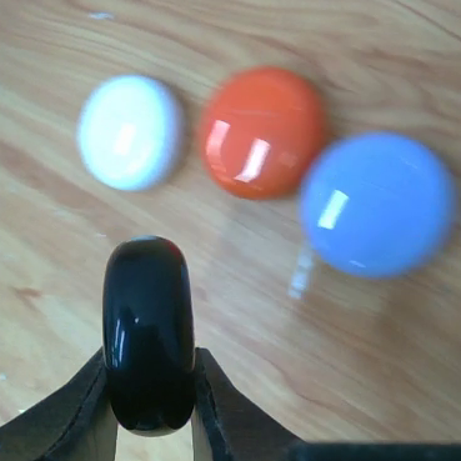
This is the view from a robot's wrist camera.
Question: Tell me the width of the shiny black earbud in the real world. A rough figure will do.
Answer: 0.02 m

Question: Depth reading at the shiny black earbud? A rough figure will do.
Answer: 0.10 m

Question: What is the length of the shiny black earbud at its widest or tallest, whichever is longer? A rough figure will do.
Answer: 0.05 m

